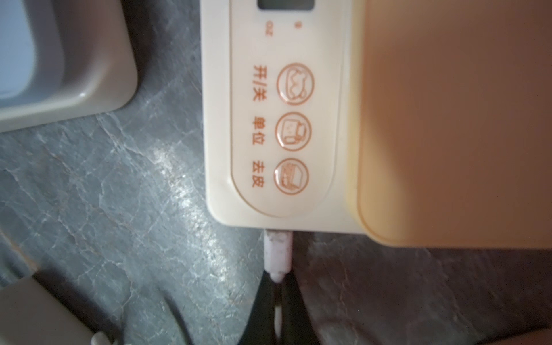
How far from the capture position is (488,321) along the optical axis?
0.095m

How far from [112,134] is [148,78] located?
0.031 meters

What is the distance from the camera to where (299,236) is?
94mm

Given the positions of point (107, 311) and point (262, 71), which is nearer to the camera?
point (262, 71)

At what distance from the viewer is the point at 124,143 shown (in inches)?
3.62

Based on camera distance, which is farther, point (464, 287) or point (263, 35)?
point (464, 287)

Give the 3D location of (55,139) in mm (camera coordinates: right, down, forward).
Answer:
(-106, -14, 94)

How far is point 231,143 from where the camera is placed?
69 millimetres

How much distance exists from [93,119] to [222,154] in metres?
0.072

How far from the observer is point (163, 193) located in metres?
0.095

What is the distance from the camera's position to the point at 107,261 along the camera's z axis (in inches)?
4.07

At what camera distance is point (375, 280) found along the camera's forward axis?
0.313ft

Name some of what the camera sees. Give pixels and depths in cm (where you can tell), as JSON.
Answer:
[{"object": "electronic scale", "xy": [275, 119], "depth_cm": 6.6}, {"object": "white cable plug", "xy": [277, 250]}]

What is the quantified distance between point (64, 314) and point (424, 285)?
0.188m

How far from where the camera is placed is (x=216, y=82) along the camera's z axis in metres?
0.066

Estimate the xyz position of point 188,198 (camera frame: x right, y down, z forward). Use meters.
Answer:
(-0.041, 0.013, 0.094)

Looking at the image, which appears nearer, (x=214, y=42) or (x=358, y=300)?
(x=214, y=42)

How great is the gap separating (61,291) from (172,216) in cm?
8.1
